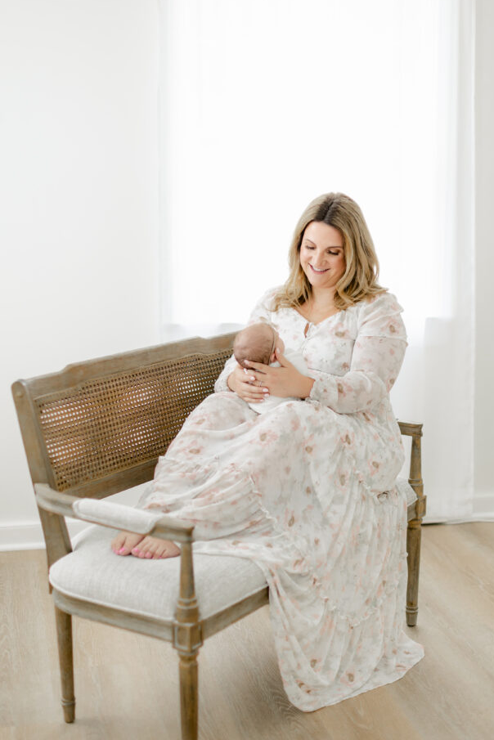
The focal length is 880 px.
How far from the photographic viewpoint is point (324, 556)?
228cm

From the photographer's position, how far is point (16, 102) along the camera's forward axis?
10.7 feet

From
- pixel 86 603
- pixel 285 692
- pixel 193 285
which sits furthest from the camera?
pixel 193 285

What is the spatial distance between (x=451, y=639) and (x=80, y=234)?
197 cm

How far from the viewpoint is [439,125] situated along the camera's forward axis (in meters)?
3.45

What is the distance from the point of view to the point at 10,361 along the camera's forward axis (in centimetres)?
340

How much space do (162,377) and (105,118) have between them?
1225 millimetres

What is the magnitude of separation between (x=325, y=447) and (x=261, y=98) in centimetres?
159

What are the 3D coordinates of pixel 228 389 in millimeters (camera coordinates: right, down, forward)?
(-55, 59, 2637)

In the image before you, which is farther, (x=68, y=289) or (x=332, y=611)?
(x=68, y=289)

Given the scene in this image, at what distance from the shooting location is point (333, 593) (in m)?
2.32

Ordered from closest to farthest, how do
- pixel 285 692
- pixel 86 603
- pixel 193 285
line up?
pixel 86 603
pixel 285 692
pixel 193 285

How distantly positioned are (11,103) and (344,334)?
158 centimetres

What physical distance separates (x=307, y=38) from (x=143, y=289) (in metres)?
1.15

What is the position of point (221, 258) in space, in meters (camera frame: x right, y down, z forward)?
(-0.10, -0.43, 3.39)

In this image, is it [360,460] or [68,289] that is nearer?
[360,460]

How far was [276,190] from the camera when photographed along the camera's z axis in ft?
11.2

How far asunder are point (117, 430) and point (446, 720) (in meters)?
1.17

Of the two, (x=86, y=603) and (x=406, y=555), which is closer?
(x=86, y=603)

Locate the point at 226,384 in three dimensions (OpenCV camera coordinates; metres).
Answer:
(-0.06, 0.04, 2.65)

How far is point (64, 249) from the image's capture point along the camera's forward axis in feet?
11.1

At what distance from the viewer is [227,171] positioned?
337cm

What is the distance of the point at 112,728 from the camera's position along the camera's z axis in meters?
2.29
